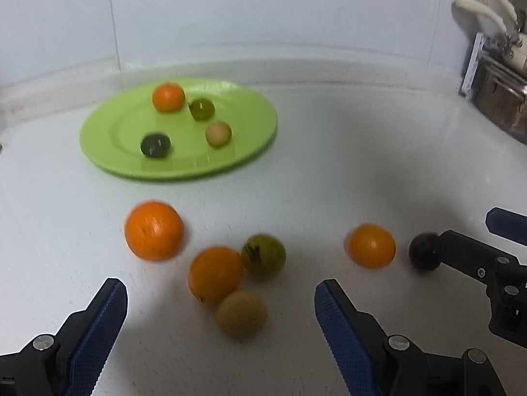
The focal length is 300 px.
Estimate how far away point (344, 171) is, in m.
0.278
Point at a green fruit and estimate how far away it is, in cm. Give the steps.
Location: (263, 256)
Edges: (256, 234), (272, 276)
Apparent span = √((272 - 256)² + (276 - 234)²) = 45 px
Actual span ≈ 2.9 cm
Distance = focal length × actual span / apparent span = 300 × 2.9 / 45 = 19.3 cm
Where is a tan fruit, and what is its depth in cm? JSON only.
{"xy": [242, 315], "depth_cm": 15.3}
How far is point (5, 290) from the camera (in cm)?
17.9
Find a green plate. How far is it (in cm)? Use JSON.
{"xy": [249, 147], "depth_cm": 27.7}
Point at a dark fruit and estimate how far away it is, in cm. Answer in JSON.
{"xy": [425, 252], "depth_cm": 17.9}
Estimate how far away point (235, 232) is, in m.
0.223
